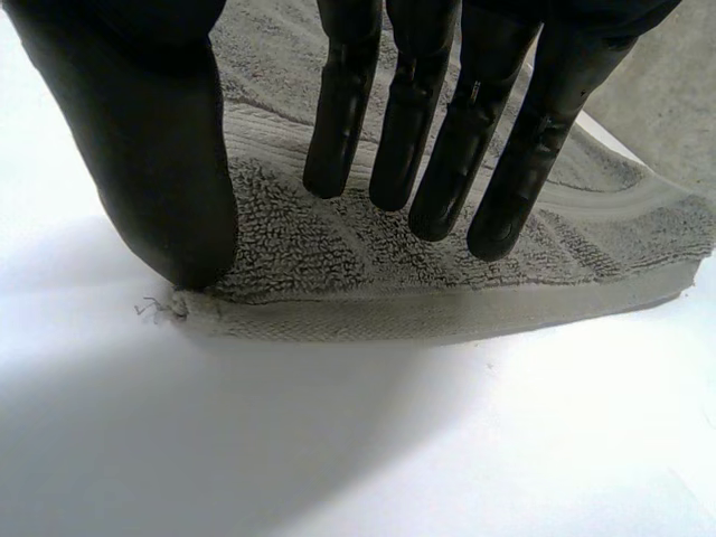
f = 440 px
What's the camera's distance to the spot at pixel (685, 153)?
22.9 in
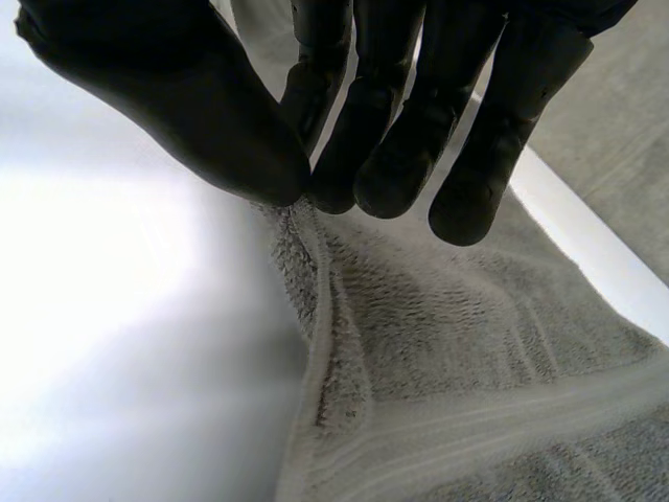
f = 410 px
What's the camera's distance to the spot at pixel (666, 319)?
18.5 in
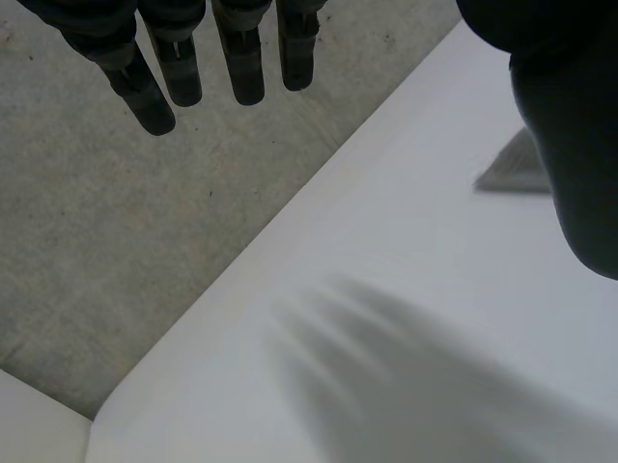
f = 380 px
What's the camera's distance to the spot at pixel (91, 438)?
19.2 in
